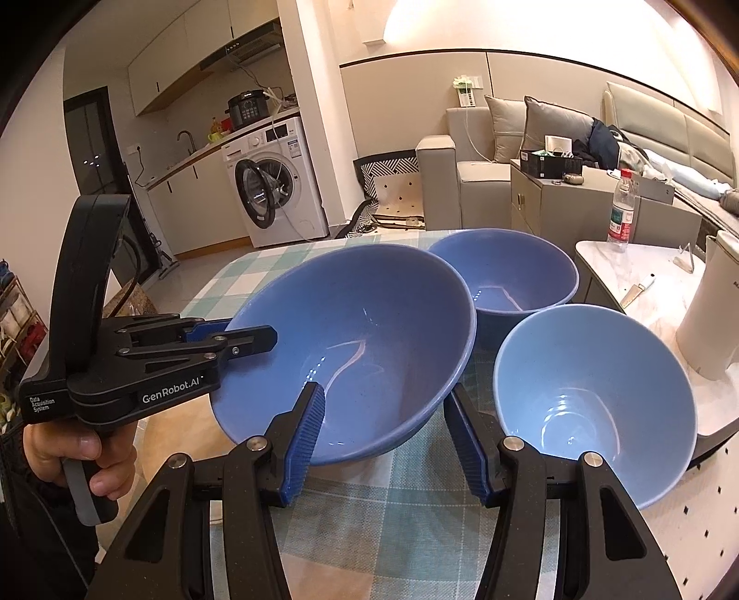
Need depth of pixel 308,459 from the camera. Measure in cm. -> 8.9 cm
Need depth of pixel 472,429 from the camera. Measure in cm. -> 8.4 cm
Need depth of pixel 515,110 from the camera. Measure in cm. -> 119.1 cm
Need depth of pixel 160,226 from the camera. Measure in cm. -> 201.2 cm
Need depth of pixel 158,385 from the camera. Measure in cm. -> 9.3 cm
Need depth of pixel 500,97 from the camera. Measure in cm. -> 136.1 cm
